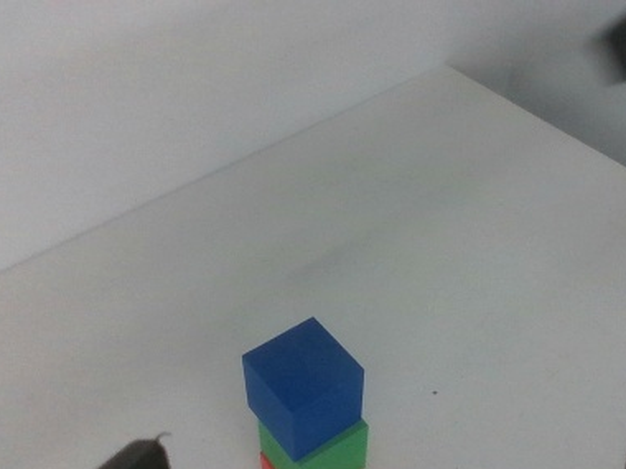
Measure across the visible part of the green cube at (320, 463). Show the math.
Real size ≈ 5.8 cm
Endpoints: (272, 465), (364, 462)
Apparent size = sqrt((364 - 272)^2 + (465 - 462)^2) = 92 px
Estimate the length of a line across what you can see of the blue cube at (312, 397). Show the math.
Real size ≈ 6.8 cm
Endpoints: (273, 337), (337, 435)
Apparent size = sqrt((337 - 273)^2 + (435 - 337)^2) = 117 px
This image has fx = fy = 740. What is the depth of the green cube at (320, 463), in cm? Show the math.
Distance = focal length * real size / apparent size = 740 * 5.8 / 92 = 46.7 cm
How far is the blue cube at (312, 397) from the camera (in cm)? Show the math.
Distance = focal length * real size / apparent size = 740 * 6.8 / 117 = 43.0 cm
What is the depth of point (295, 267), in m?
0.699
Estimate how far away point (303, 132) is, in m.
0.841
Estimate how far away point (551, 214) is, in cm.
74.8
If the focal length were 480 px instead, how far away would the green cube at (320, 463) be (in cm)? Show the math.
Distance = focal length * real size / apparent size = 480 * 5.8 / 92 = 30.3 cm
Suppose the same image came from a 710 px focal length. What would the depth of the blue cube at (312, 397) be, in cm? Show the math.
Distance = focal length * real size / apparent size = 710 * 6.8 / 117 = 41.3 cm
